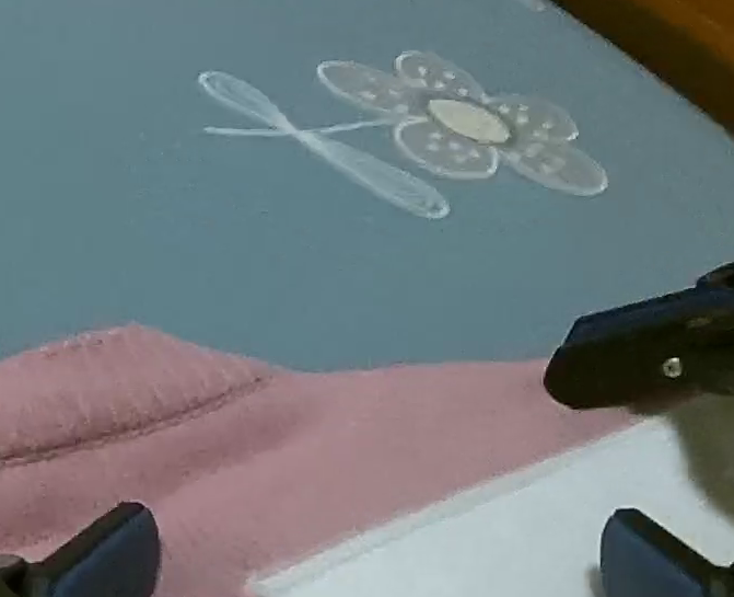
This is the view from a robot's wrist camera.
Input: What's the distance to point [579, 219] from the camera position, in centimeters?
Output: about 39.5 cm
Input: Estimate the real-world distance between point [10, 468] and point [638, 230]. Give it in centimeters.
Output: about 35.1 cm
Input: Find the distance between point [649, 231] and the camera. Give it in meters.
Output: about 0.416 m
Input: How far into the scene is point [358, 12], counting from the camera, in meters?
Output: about 0.521 m
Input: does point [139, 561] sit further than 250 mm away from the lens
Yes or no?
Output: no
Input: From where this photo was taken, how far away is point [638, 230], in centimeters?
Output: about 41.2 cm
